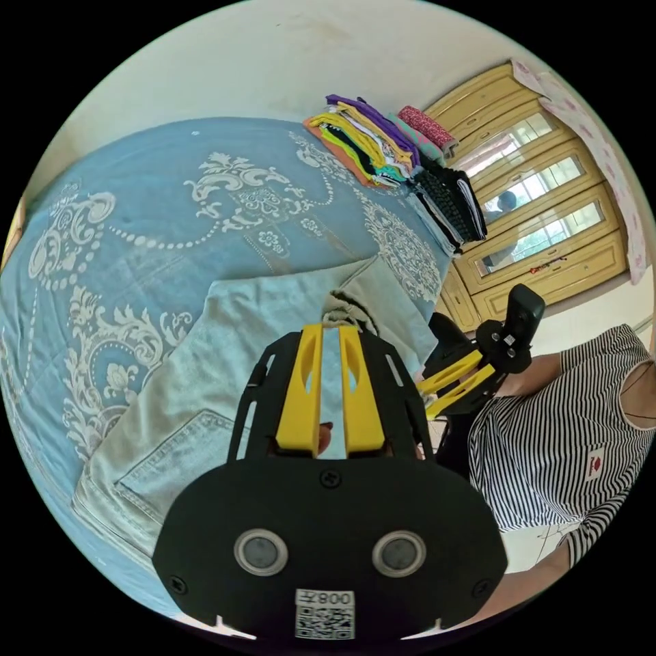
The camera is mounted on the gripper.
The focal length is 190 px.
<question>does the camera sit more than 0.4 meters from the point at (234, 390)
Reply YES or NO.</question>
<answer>NO</answer>
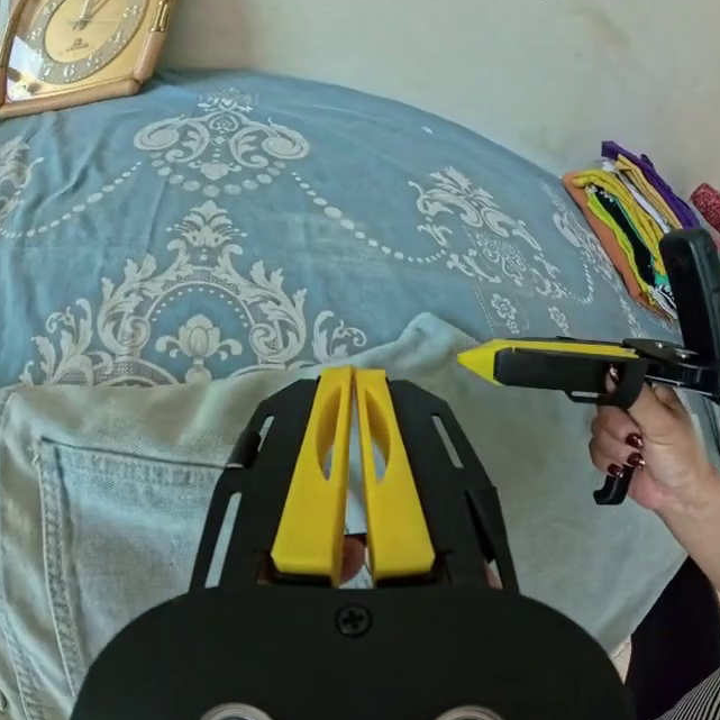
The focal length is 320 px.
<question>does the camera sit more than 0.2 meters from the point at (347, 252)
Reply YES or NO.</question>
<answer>YES</answer>
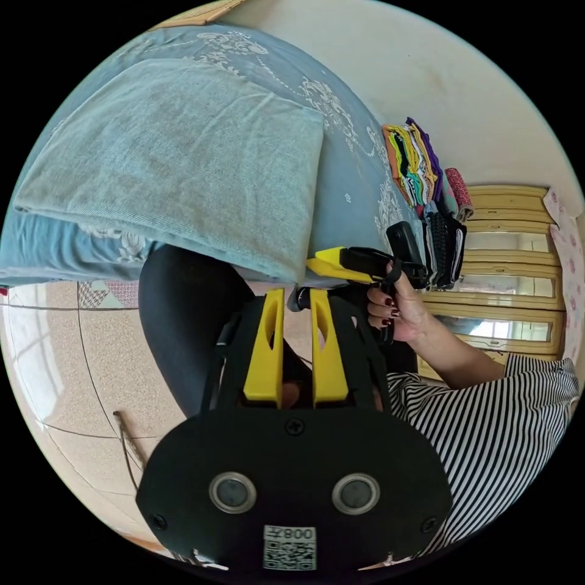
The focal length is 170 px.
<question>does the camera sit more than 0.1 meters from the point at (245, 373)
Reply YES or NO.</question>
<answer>NO</answer>
